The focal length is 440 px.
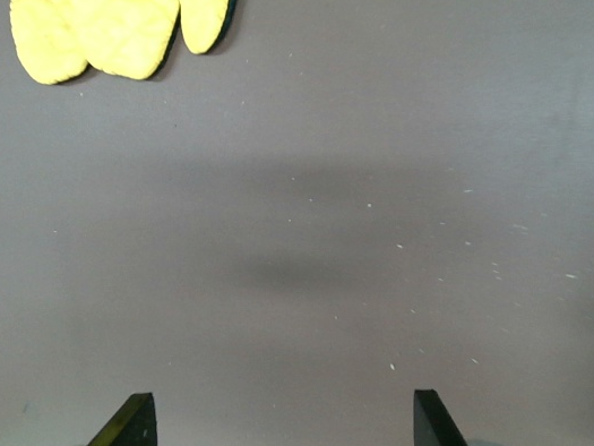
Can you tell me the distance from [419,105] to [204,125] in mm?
204

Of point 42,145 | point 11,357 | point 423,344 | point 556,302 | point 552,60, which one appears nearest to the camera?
point 552,60

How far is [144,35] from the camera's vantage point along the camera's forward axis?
0.418m

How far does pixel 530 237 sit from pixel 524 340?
9.1 centimetres

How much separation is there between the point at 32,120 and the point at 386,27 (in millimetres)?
399

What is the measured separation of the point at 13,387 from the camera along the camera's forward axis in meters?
0.594

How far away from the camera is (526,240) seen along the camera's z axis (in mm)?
354

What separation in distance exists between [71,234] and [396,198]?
372mm

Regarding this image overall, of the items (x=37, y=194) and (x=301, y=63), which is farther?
(x=37, y=194)

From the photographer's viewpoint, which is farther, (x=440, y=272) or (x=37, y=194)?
(x=37, y=194)

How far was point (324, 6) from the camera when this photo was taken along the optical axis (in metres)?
0.379

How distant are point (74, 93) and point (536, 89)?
450 millimetres

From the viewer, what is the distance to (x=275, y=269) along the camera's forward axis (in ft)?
1.423

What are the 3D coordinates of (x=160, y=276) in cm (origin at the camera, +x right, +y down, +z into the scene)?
(-14.9, 5.9, 48.1)

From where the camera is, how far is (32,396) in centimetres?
58.4

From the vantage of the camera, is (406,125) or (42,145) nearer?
(406,125)

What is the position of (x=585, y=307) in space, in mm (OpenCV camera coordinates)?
(238, 69, 347)

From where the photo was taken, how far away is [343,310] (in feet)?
1.367

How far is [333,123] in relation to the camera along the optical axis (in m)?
0.392

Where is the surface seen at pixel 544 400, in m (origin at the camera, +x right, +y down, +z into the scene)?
(0.218, 0.156, 0.369)

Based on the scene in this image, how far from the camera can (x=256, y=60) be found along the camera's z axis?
40.6 cm

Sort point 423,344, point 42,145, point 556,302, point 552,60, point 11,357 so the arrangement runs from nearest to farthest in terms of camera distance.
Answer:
point 552,60
point 556,302
point 423,344
point 42,145
point 11,357

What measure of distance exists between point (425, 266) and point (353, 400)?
156mm
